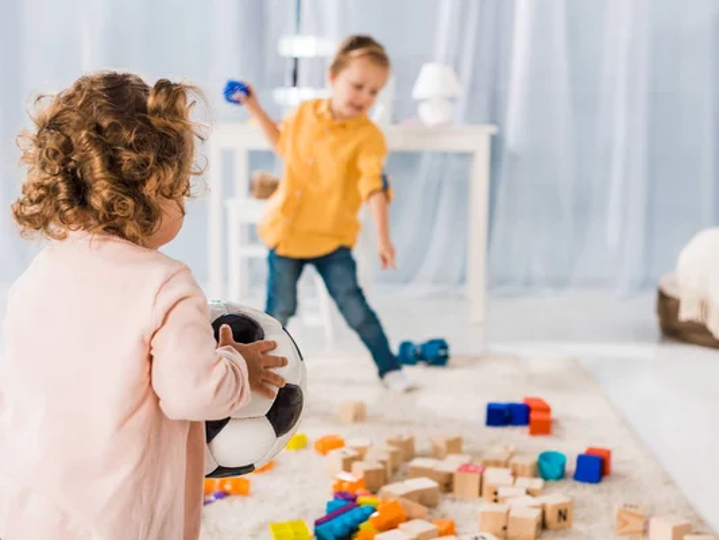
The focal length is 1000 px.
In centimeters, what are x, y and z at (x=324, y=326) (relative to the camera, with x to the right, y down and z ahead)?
(-11, 18, 316)

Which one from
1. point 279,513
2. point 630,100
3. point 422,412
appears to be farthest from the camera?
point 630,100

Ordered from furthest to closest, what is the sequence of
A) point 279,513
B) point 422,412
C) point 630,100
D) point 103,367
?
point 630,100
point 422,412
point 279,513
point 103,367

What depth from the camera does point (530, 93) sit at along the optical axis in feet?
12.4

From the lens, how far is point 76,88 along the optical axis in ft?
3.41

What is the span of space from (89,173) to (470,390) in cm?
152

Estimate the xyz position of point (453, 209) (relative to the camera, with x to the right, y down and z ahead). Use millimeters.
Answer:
(359, -228, 3800)

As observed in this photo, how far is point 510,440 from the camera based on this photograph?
2022 mm

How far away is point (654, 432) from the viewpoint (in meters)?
2.13

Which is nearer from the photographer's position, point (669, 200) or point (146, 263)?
point (146, 263)

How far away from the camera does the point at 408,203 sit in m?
3.80

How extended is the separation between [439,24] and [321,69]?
47 centimetres

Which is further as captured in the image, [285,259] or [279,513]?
[285,259]

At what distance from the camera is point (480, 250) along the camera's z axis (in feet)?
10.7

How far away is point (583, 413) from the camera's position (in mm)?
2215

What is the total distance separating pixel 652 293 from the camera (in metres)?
3.80

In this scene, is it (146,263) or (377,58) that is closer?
(146,263)

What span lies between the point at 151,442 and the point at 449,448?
0.96 meters

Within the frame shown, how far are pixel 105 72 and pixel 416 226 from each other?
2.79 m

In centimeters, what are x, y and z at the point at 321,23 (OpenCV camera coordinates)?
(-14, -91, 371)

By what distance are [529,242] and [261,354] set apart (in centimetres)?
276

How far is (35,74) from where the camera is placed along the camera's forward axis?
3.74 m

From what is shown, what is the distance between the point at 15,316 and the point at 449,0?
293cm
